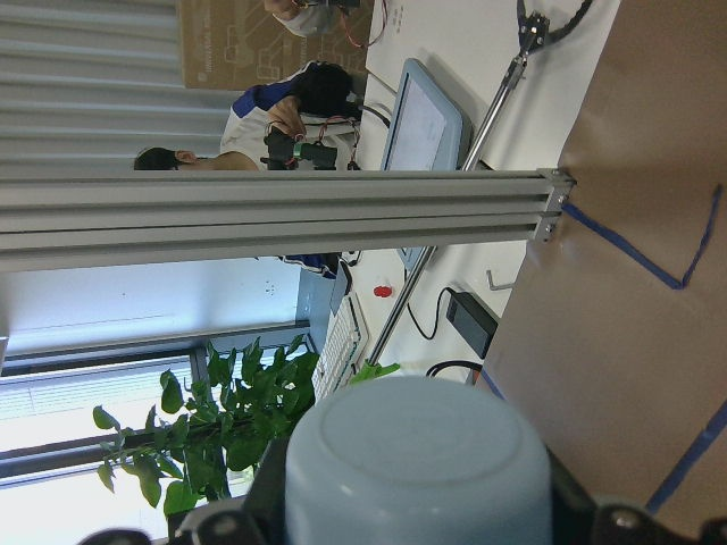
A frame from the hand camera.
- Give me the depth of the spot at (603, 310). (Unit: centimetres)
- 47.1 centimetres
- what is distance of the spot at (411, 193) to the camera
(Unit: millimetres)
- 426 millimetres
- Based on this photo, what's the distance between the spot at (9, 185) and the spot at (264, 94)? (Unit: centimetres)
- 120.7 centimetres
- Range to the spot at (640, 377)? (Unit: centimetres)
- 44.1 centimetres
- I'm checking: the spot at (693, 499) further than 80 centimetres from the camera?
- no
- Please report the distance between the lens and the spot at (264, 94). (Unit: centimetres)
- 145.2 centimetres
